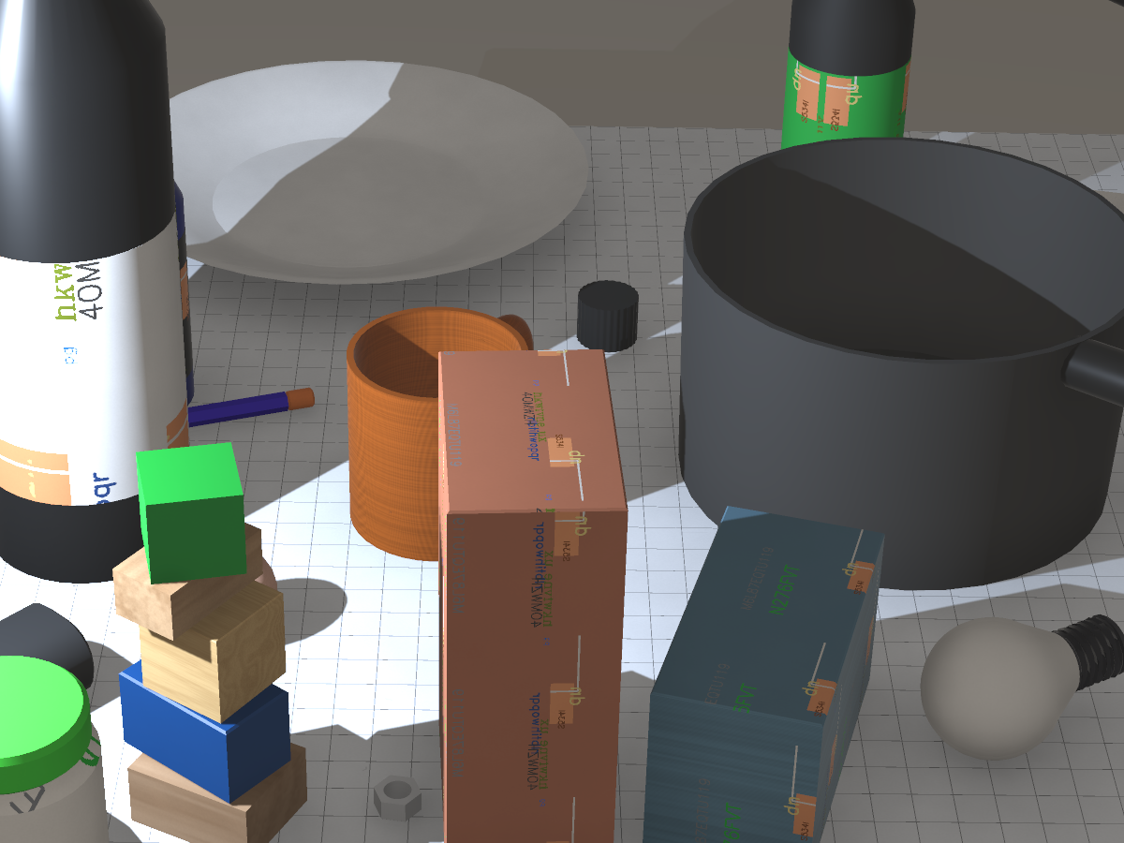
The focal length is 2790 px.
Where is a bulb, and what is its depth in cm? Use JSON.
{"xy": [1013, 681], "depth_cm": 105.7}
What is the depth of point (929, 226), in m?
1.31
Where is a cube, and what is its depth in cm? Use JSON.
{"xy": [191, 512], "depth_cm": 96.7}
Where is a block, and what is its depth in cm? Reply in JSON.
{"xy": [206, 740], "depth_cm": 101.1}
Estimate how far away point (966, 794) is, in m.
1.07
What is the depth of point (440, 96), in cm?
153.1
